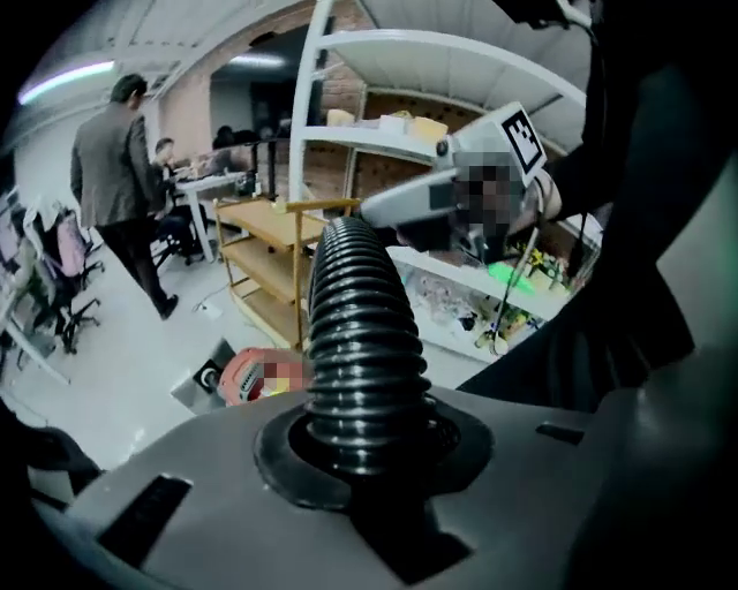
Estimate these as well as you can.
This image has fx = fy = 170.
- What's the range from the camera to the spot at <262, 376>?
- The camera is 40.9 centimeters from the spot at <262, 376>.
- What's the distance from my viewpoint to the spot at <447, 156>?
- The camera is 14.1 centimeters from the spot at <447, 156>.
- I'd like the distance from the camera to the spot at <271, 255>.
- I'd say 83.6 centimeters.
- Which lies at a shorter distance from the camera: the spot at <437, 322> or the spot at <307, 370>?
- The spot at <307, 370>.
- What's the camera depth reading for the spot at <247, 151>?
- That's 121.5 centimeters.
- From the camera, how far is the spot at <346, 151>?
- Its depth is about 107.3 centimeters.
